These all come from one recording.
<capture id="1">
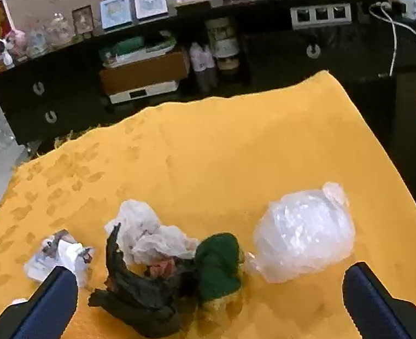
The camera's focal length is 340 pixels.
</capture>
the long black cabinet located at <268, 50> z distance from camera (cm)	114.9
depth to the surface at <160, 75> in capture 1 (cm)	130.5
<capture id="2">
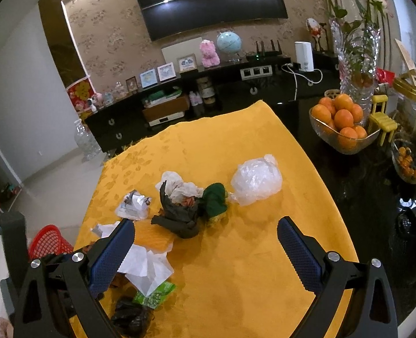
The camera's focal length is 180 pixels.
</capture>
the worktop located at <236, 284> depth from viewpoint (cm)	19.1
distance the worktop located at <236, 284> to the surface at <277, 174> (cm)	16.7
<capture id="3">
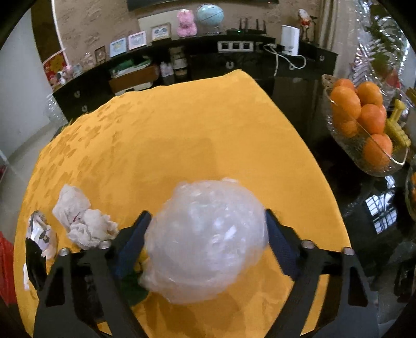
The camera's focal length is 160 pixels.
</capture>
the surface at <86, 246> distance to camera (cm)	9.8
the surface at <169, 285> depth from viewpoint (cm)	7.4
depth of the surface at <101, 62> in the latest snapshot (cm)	72.7
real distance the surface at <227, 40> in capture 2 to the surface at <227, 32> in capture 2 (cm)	9.3
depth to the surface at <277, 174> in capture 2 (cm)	25.5
